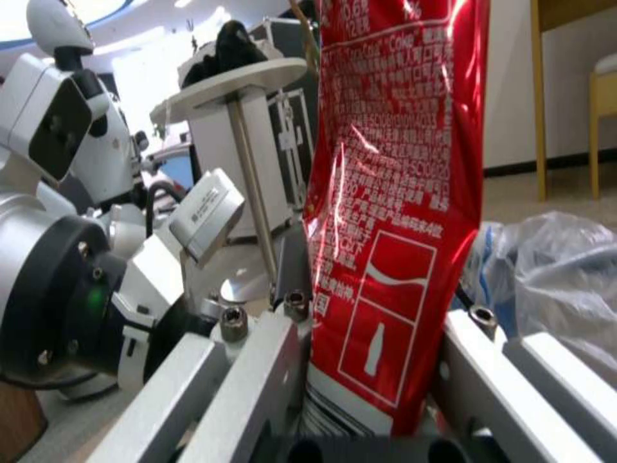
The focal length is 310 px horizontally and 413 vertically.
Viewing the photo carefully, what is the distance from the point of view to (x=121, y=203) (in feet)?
4.19

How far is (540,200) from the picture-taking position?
4.673 feet

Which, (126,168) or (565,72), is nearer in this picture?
(126,168)

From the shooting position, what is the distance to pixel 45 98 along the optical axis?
0.573 ft

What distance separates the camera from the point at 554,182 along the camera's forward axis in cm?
154.7

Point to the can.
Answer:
(393,193)

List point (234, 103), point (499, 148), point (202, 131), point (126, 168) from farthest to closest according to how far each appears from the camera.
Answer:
point (202, 131) > point (499, 148) > point (234, 103) > point (126, 168)

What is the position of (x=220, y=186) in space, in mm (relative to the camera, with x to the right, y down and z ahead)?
(-56, -21, 197)

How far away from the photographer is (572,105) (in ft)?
5.25

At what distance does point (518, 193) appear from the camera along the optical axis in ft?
5.22

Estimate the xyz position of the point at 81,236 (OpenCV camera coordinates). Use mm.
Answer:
(-122, 2, 165)

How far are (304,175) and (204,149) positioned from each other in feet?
2.62

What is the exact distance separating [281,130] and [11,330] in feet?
7.91

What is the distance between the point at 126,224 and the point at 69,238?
1113mm

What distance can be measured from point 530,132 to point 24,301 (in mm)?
2141

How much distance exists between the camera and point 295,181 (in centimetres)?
255.7

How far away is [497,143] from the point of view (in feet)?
6.01
